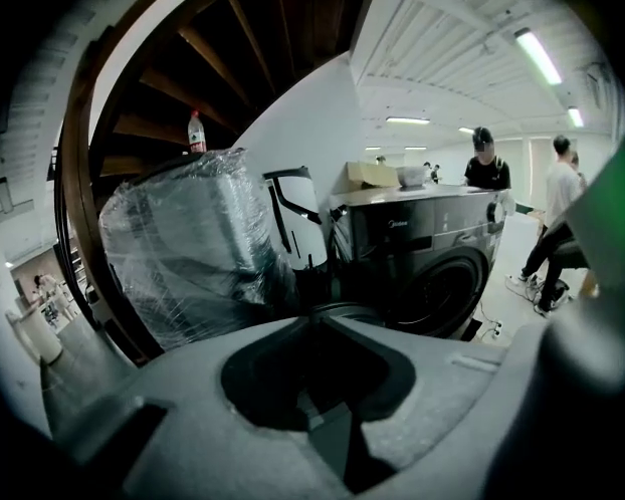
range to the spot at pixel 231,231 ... 0.39 m
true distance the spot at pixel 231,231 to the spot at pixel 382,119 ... 4.79 m
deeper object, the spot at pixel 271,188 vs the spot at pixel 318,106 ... the spot at pixel 318,106
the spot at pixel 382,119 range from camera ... 3.03 m
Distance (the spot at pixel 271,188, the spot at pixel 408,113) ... 4.46 m
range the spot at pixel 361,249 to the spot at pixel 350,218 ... 0.08 m
